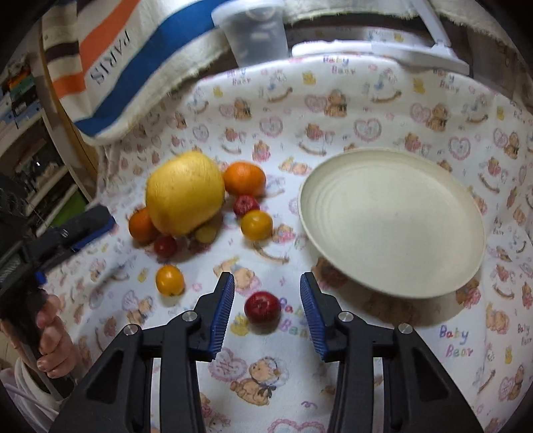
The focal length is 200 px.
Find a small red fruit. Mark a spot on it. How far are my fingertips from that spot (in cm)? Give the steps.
Where the fingertips would meet: pixel (268, 281), depth ~ 12.9 cm
Small red fruit: pixel (263, 307), depth ~ 12.8 cm
Ahead = object depth - fingertip depth = 12.8 - 12.9 = -0.1 cm
Right of the fingertips ~ -0.4 cm
Down from the fingertips ~ 1.8 cm
Distance = sqrt(ahead**2 + right**2 + down**2) = sqrt((-0.1)**2 + (-0.4)**2 + 1.8**2) = 1.8 cm
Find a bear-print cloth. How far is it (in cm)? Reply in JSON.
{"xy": [366, 100], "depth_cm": 18.3}
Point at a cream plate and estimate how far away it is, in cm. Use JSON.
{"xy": [393, 219], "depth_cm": 16.7}
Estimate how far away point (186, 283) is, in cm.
17.6
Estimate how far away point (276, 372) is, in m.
0.109
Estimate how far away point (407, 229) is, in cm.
15.5
